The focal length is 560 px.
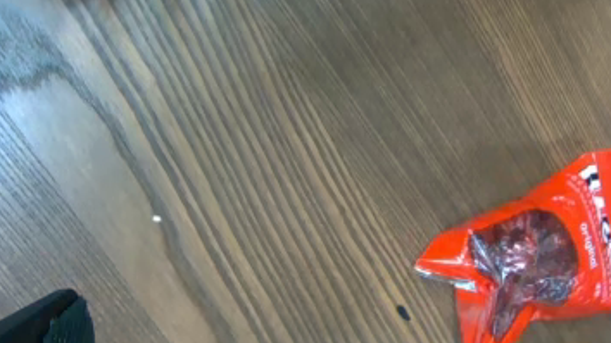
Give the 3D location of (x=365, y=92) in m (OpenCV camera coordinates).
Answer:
(0.039, -0.051, 0.356)

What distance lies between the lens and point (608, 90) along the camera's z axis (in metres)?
0.371

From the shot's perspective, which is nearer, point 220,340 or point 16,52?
point 16,52

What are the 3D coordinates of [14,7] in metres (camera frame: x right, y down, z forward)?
(-0.166, -0.095, 0.334)

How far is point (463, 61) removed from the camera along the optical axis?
0.360 meters

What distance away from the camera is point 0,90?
0.338 metres

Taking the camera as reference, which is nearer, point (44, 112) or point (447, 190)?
point (44, 112)

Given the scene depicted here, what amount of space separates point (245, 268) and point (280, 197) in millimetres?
49

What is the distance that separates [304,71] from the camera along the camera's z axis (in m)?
0.352

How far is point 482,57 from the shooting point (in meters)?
0.361

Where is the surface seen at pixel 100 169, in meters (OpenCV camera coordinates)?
(-0.119, -0.002, 0.347)

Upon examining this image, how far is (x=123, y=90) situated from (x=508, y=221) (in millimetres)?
246

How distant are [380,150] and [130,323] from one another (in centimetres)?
18.5

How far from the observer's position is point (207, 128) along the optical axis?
350 mm

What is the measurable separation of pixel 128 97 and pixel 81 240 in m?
0.089

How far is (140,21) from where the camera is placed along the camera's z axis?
1.115 ft

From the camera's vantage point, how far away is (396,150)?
36.2cm

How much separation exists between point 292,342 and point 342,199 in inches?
3.77

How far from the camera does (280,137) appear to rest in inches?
13.95

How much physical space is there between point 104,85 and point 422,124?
7.73 inches
